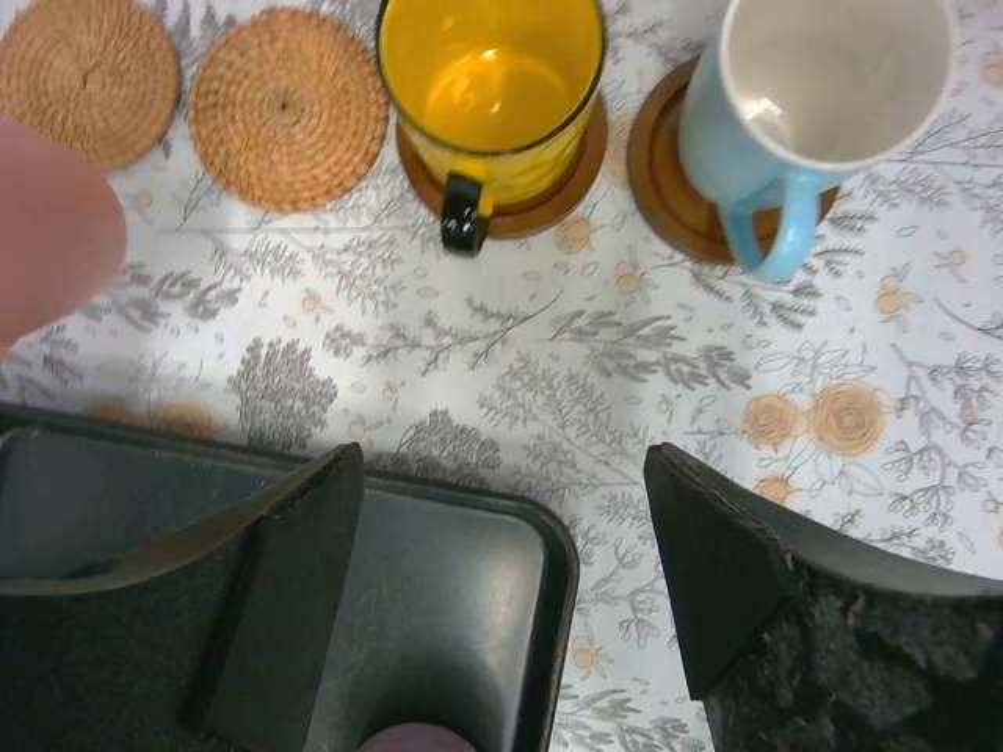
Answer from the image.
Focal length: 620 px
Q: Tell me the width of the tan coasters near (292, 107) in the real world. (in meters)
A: 0.105 m.
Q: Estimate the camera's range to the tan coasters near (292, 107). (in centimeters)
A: 32.1 cm.
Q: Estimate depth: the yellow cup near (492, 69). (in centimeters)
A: 30.8 cm.
